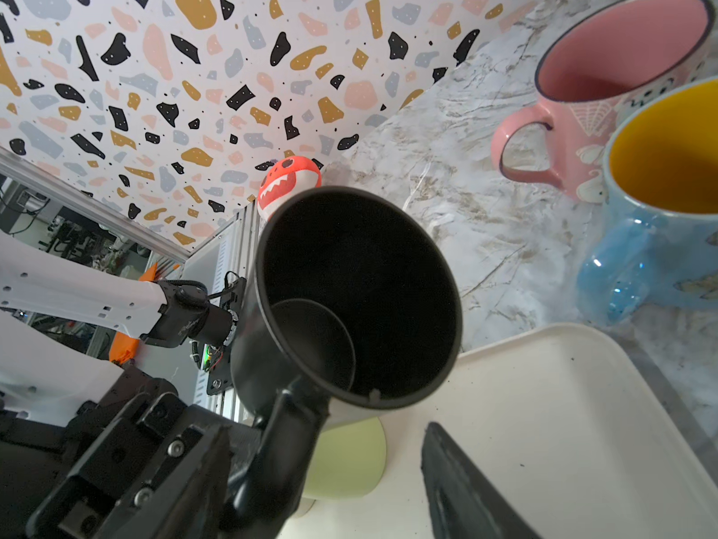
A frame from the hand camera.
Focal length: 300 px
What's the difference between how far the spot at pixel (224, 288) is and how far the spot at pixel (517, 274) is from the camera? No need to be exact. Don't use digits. thirty centimetres
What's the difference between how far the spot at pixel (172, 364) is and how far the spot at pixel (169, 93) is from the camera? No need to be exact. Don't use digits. eight centimetres
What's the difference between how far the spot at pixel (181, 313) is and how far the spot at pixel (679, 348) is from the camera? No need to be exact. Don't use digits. nineteen centimetres
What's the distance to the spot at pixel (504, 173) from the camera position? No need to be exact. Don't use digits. twenty-eight centimetres
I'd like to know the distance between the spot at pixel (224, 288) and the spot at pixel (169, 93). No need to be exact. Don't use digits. thirty-six centimetres
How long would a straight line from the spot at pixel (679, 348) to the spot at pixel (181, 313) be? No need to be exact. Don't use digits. fifty-two centimetres
